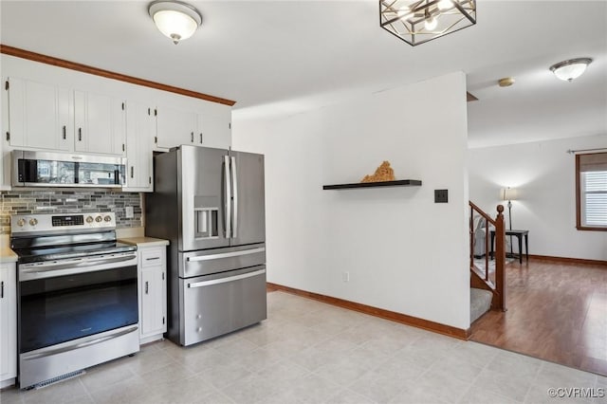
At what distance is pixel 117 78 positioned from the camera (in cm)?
313

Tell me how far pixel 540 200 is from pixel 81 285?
7924mm

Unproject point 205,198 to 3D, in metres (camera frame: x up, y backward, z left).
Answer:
(0.03, -3.11, 0.88)

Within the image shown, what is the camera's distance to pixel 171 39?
94.4 inches

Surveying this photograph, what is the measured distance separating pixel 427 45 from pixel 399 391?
8.15ft

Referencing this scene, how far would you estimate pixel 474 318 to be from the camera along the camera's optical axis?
11.4 feet

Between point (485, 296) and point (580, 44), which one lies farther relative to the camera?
point (485, 296)

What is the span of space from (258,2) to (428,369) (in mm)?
2760

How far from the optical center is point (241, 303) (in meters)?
3.35

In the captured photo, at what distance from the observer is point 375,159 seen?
3.83 meters

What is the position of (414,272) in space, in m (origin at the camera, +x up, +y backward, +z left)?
(-0.71, -3.48, -1.12)

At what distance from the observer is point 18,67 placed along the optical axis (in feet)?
8.65

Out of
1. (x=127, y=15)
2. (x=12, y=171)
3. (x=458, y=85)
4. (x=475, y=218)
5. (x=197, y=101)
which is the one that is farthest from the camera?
(x=475, y=218)

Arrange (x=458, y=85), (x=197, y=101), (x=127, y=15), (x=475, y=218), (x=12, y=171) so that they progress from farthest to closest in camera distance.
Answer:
(x=475, y=218), (x=197, y=101), (x=458, y=85), (x=12, y=171), (x=127, y=15)

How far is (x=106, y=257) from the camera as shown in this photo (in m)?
2.73

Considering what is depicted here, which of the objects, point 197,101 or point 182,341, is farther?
point 197,101

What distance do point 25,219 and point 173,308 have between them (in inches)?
53.5

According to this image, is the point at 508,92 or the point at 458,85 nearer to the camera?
the point at 458,85

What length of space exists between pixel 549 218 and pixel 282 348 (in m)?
6.56

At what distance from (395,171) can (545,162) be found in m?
5.18

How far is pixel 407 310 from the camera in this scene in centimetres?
353

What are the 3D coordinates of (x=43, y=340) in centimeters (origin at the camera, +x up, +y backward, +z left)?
(-98, -244, 184)

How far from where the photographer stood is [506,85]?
11.5ft
